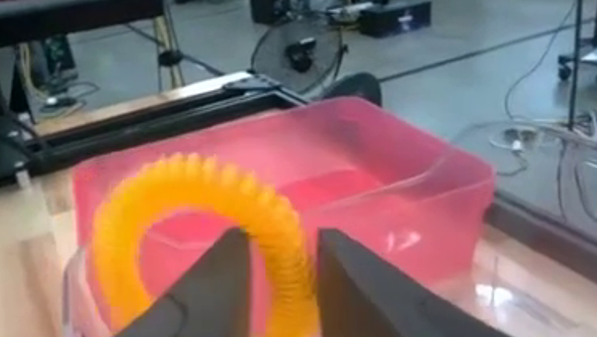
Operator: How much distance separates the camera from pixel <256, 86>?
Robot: That's 0.682 m.
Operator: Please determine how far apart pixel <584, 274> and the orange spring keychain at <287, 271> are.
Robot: Approximately 0.293 m.
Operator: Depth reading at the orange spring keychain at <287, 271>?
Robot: It's about 0.110 m away.
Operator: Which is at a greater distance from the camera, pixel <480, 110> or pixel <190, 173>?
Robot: Looks like pixel <480, 110>.
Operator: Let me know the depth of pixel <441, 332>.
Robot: 0.067 m.
